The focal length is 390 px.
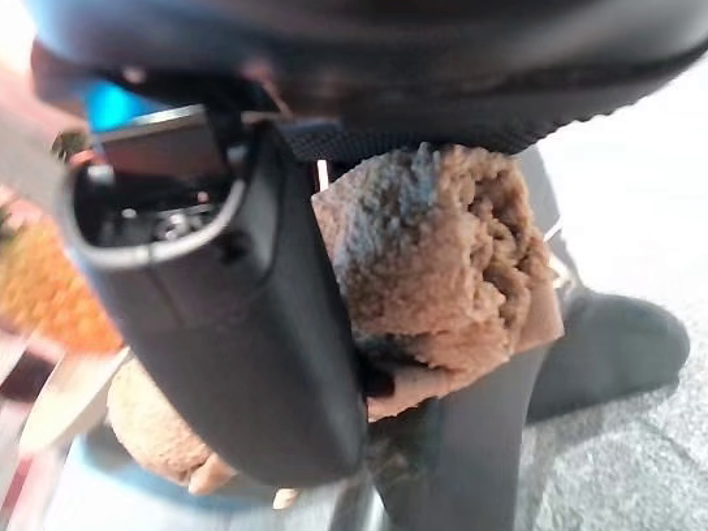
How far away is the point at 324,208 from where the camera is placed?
3.34 inches

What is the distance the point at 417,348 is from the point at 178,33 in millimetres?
62

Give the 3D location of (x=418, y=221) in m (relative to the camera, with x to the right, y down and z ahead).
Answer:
(0.011, -0.008, 0.069)

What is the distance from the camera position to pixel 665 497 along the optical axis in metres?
0.317

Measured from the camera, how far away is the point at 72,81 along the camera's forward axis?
5.4 centimetres

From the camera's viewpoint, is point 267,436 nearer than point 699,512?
Yes

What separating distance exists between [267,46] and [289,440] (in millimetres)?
65

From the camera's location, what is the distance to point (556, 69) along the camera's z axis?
0.166 feet

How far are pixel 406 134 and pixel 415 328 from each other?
0.035 meters

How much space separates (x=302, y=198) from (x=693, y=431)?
0.430m

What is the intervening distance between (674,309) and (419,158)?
438mm

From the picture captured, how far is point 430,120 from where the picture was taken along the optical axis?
0.060m

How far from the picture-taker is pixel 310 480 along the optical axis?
3.25 inches

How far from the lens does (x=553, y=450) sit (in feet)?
1.284

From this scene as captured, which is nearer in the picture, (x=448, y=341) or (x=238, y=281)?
(x=238, y=281)

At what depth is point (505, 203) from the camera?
74 millimetres

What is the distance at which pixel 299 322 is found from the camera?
6.3 cm

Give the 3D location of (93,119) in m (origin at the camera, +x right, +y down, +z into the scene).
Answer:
(-0.034, -0.019, 0.053)

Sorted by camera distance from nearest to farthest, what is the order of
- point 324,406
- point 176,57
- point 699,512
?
1. point 176,57
2. point 324,406
3. point 699,512

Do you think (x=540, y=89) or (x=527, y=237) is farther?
(x=527, y=237)

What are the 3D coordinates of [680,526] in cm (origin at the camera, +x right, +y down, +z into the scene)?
(26.5, 21.2, 30.5)

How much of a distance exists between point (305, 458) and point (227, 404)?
22 mm

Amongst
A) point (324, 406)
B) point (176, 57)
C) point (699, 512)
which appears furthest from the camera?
point (699, 512)
